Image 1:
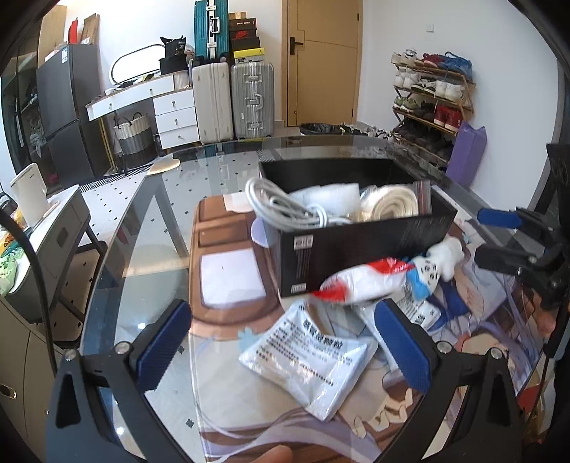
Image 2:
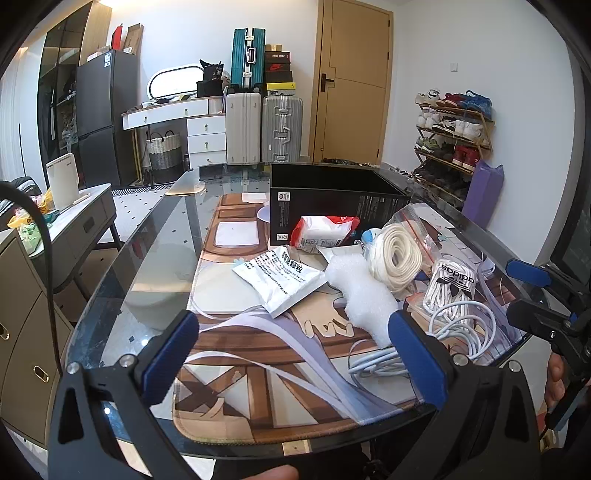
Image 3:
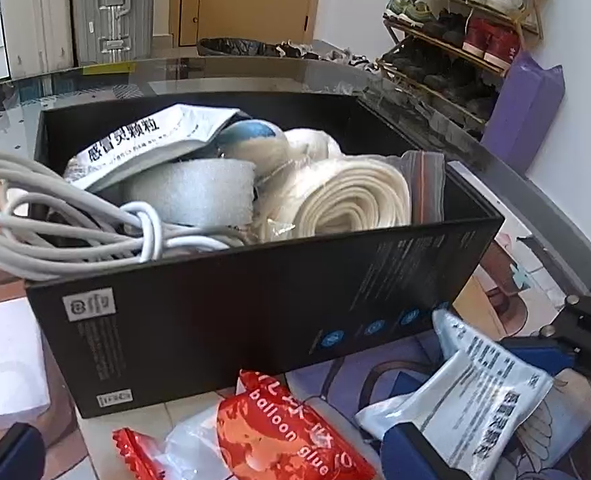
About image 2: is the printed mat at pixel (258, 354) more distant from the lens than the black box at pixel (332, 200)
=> nope
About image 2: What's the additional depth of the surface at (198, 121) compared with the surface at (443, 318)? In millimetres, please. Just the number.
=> 1436
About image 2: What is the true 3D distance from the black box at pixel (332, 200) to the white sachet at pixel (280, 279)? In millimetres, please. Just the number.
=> 106
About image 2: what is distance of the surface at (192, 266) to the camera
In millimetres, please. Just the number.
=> 237
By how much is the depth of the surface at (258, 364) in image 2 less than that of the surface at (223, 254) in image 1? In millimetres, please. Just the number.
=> 74
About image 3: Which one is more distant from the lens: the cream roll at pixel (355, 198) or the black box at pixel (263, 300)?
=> cream roll
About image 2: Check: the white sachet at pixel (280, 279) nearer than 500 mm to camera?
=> yep
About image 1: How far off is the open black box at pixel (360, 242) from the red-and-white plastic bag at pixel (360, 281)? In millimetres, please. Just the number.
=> 31
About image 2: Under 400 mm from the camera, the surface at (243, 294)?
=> yep
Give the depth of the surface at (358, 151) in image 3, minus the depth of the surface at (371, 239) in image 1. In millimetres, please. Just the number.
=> 80
